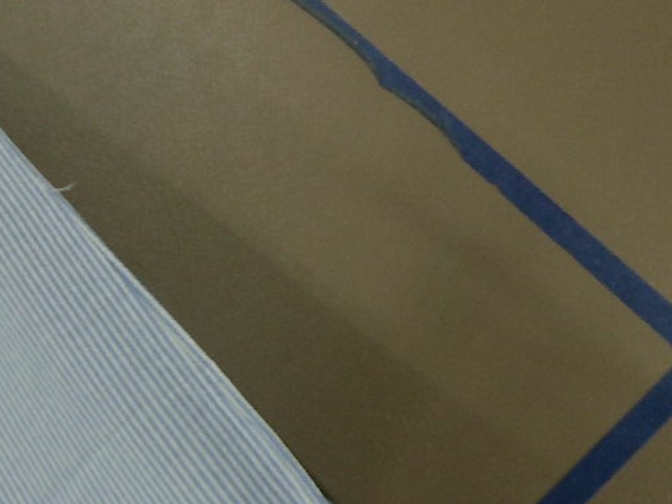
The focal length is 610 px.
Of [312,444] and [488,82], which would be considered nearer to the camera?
[312,444]

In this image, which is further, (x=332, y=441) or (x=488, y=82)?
(x=488, y=82)

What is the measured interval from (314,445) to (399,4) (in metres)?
0.164

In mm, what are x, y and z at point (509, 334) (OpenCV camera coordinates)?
(58, 28, 206)

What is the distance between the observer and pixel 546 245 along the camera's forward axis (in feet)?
0.690

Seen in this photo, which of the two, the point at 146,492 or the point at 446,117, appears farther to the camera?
the point at 446,117

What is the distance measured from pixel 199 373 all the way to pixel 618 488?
14.0 cm

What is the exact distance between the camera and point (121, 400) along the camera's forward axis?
0.667 feet

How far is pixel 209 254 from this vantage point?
0.221 metres

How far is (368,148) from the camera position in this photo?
0.223 meters

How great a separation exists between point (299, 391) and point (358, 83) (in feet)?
0.376

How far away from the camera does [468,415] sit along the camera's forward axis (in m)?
0.201

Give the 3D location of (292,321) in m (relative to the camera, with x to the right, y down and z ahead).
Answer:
(-0.015, 0.025, 0.213)

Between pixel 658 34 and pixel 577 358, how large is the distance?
0.118 m

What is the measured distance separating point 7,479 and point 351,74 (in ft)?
0.622

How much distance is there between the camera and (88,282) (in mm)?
216

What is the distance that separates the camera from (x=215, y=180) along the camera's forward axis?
22.6 cm

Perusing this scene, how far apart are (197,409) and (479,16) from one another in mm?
174

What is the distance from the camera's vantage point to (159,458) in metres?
0.197

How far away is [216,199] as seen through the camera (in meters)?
0.225

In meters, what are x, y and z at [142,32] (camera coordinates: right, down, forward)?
(-0.077, -0.088, 0.242)
